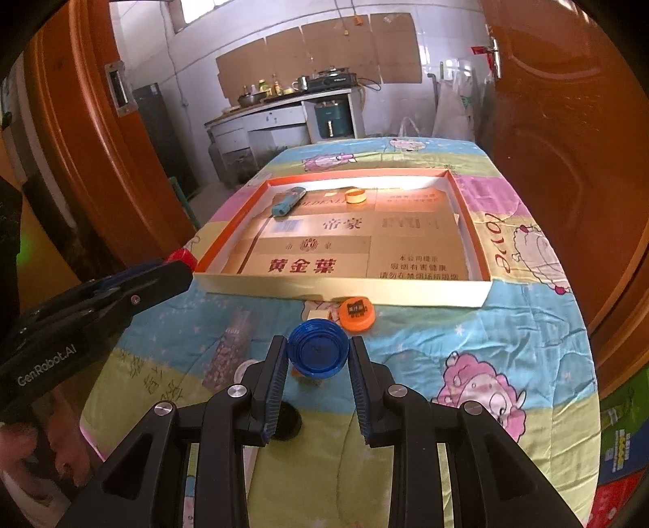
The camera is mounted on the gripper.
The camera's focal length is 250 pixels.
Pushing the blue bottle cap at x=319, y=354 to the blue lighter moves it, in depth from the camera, farther
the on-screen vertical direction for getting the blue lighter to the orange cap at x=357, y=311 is down
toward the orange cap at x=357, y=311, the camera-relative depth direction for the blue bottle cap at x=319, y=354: farther
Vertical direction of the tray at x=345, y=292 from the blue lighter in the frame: down
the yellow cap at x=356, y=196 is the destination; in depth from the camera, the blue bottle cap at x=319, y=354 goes farther
